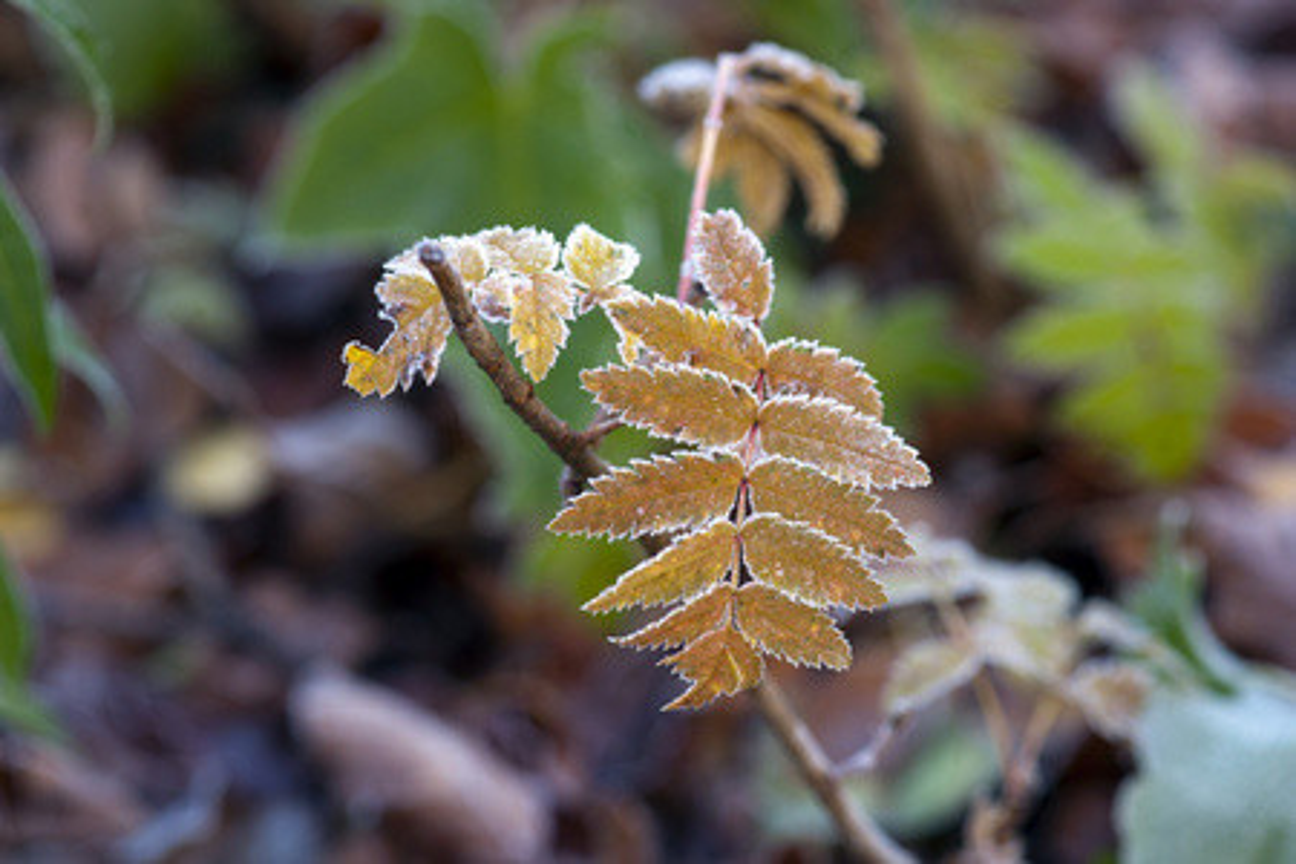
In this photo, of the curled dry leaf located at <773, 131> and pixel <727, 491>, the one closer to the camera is pixel <727, 491>.
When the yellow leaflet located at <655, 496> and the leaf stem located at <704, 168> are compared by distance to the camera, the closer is the yellow leaflet.
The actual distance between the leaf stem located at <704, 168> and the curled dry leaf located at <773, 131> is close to 33 mm.
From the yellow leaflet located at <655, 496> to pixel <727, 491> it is 10 mm.
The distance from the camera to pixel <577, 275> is 248 mm.
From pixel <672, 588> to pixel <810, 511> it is 19 mm.
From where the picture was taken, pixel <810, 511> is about 251 mm away.
